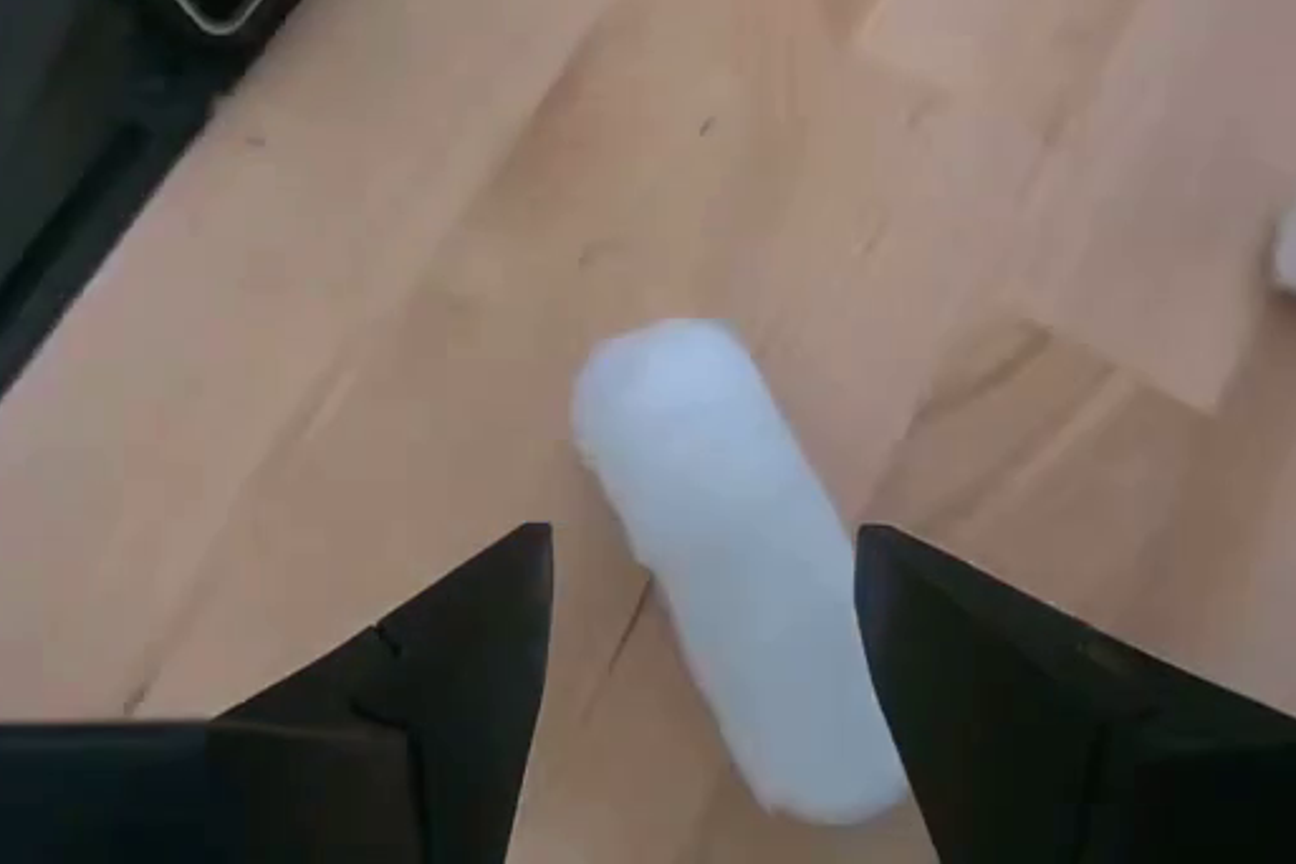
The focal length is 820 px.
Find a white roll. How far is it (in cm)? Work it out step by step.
Pixel: (738, 562)
Opposite edges: (634, 332), (875, 815)
Size in pixels = sqrt((875 - 634)**2 + (815 - 332)**2) = 540 px
Real size ~ 9.1 cm
Distance = focal length * real size / size in pixels = 820 * 9.1 / 540 = 13.8 cm
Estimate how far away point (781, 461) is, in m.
0.141
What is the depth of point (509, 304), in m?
0.154
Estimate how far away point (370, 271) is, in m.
0.156
